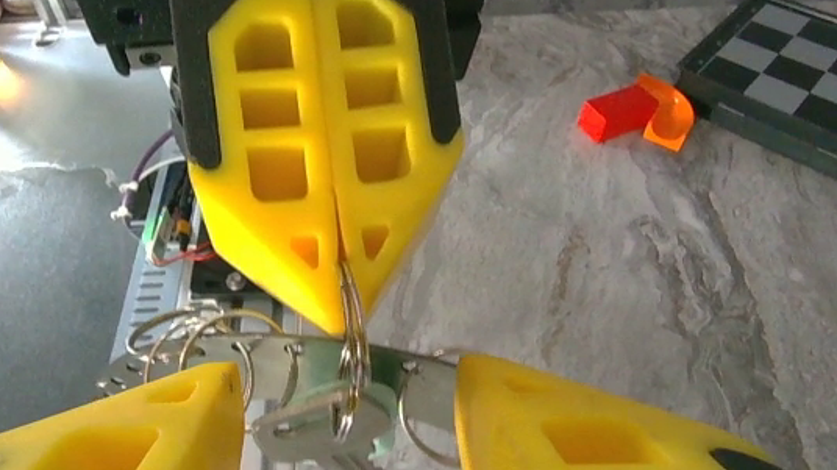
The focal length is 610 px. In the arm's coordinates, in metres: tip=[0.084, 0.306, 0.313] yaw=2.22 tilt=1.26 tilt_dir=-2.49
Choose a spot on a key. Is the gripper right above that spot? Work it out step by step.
Key: at (297, 431)
Spot straight below the gripper: (351, 445)
Error right in the picture ≈ -0.010 m
Error up in the picture ≈ 0.002 m
Picture right, in the arm's axes = (cos(yaw), sin(yaw)) = (cos(2.22), sin(2.22)) = (-0.605, 0.797)
Picture up, in the arm's axes = (-sin(yaw), cos(yaw)) = (-0.797, -0.605)
Move = error right × picture right + error up × picture up = -0.010 × (-0.605, 0.797) + 0.002 × (-0.797, -0.605) = (0.004, -0.009) m
New position = tip + move = (0.084, 0.306) + (0.004, -0.009) = (0.088, 0.297) m
Distance to move = √(0.004² + (-0.009)²) = 0.010 m
Lined up (within 0.02 m)? 0.010 < 0.02, so yes
